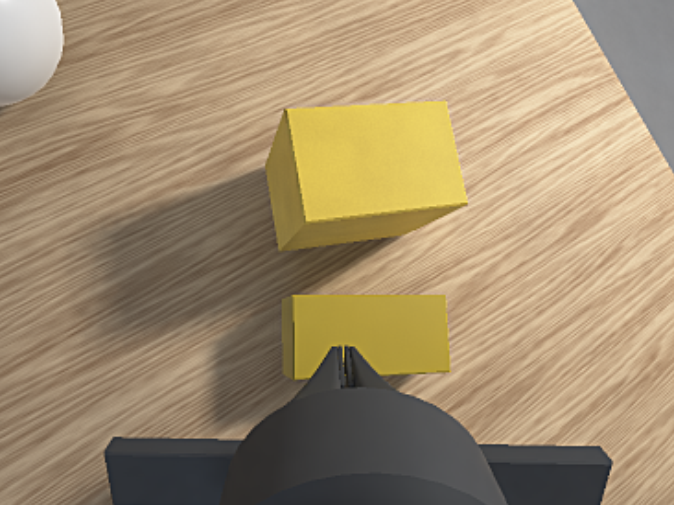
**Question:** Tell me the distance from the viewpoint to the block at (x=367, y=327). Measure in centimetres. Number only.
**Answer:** 19.2

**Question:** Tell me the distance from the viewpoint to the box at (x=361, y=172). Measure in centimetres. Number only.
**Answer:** 16.9

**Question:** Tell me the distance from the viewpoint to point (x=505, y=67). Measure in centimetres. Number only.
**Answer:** 27.5

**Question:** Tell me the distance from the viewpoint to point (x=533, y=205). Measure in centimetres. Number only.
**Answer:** 26.4

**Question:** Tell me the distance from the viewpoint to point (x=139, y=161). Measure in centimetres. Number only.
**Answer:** 20.4

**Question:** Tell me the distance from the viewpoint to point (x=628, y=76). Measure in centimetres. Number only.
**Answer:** 158.8

